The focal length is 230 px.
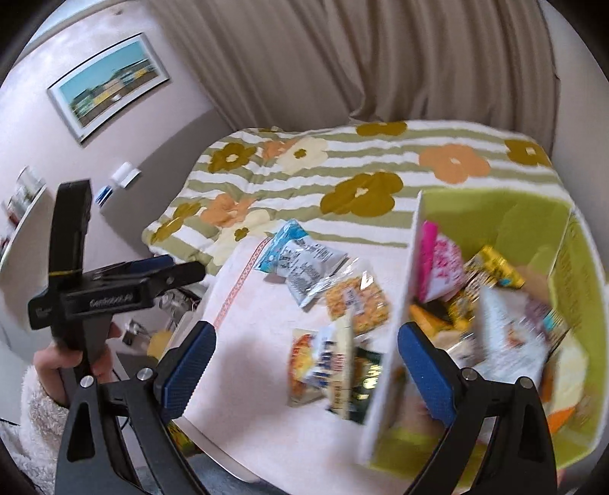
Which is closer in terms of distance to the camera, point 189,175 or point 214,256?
point 214,256

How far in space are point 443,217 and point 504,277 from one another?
4.54 inches

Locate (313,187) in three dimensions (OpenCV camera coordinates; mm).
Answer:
(33, -273, 860)

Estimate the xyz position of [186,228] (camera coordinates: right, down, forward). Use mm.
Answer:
(-488, -127, 870)

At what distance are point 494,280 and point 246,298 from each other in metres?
0.387

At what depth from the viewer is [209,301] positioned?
435 mm

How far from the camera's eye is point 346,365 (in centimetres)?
21.4

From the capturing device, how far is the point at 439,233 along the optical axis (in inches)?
9.53

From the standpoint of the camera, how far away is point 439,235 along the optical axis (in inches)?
9.46

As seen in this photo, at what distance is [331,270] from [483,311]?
250 millimetres

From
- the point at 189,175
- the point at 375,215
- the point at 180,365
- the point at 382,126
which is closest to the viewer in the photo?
the point at 180,365

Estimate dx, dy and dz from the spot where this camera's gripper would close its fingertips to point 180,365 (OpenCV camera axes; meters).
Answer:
(-0.050, 0.005, -0.054)

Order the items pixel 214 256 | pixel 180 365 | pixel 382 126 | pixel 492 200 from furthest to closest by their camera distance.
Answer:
pixel 382 126
pixel 214 256
pixel 492 200
pixel 180 365

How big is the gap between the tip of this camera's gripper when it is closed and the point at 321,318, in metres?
0.212

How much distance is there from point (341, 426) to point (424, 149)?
0.941 m

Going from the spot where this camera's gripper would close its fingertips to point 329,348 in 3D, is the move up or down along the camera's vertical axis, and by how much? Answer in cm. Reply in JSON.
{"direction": "down", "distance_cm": 5.8}

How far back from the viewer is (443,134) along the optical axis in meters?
0.769

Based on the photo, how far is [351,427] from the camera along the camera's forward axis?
232 mm

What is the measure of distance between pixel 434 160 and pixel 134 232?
1.444 m

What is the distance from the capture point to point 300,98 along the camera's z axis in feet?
3.787

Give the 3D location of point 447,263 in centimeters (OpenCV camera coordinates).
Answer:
(15.9, 0.5, 22.6)

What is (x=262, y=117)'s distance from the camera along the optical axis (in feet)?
4.453

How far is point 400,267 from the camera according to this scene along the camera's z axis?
1.115ft

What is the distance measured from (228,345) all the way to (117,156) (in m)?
1.249

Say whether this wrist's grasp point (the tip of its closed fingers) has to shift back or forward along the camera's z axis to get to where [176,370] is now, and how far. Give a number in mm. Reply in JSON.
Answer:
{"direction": "back", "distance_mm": 57}

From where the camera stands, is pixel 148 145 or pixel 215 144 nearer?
pixel 148 145
